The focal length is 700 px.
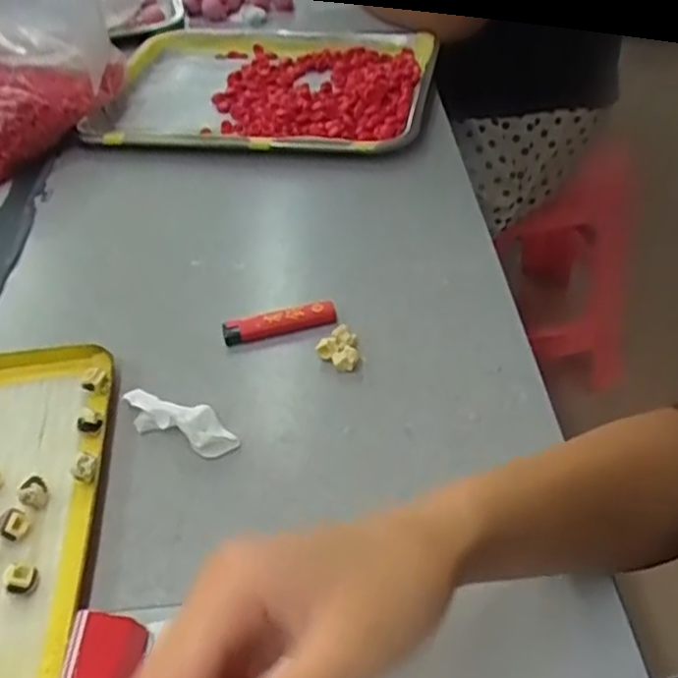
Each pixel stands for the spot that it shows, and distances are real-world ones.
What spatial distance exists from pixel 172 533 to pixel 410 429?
0.486ft

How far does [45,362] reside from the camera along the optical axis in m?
0.468

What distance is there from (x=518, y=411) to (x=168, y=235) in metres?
0.315

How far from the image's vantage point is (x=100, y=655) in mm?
318

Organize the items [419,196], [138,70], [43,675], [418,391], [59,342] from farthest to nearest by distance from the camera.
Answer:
1. [138,70]
2. [419,196]
3. [59,342]
4. [418,391]
5. [43,675]

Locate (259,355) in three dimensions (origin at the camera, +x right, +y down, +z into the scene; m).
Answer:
(-0.054, 0.011, 0.476)

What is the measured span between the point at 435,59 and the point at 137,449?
0.482 metres

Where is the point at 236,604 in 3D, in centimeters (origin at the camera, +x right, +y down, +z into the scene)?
(-3.1, 8.0, 21.1)

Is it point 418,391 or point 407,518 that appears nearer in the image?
point 407,518

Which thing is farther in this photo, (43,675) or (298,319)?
(298,319)

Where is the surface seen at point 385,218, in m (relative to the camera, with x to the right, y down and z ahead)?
(0.038, -0.098, 0.568)

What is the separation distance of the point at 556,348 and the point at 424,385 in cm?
91.4

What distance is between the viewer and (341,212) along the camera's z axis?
581mm

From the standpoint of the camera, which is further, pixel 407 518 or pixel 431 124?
pixel 431 124

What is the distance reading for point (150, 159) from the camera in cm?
63.4

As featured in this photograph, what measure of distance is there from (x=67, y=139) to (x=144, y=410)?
362mm

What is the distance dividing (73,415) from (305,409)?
0.144 meters

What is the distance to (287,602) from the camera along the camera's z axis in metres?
0.212

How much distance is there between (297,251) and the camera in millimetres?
551

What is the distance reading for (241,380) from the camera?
0.459m

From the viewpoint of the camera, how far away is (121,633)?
0.327 metres

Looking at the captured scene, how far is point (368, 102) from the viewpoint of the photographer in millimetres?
671

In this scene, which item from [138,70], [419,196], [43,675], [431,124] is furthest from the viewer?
[138,70]
